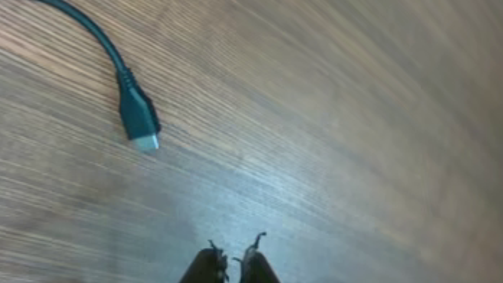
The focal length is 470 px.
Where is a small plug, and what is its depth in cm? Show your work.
Location: (136, 106)
Endpoints: (123, 69), (150, 150)
Size in the image = sqrt((150 - 123)^2 + (150 - 69)^2) = 85 px
True size: about 5.5 cm
Depth = focal length * true size / size in the image = 470 * 5.5 / 85 = 30.4 cm
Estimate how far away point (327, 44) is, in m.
0.383
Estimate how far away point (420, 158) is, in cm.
47.6
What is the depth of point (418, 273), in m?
0.502
